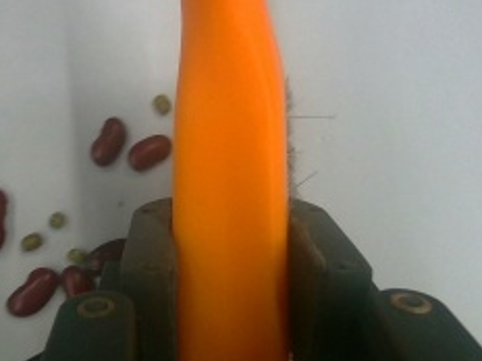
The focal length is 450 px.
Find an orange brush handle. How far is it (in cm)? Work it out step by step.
Pixel: (231, 202)
Opposite edges: (177, 243), (285, 242)
Span in the image = sqrt((285 - 177)^2 + (243 - 242)^2) = 108 px
Actual span ≈ 2.0 cm
Depth = focal length * actual span / span in the image = 450 * 2.0 / 108 = 8.3 cm
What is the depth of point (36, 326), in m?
0.121
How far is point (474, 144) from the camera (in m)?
0.183
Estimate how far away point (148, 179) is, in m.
0.134
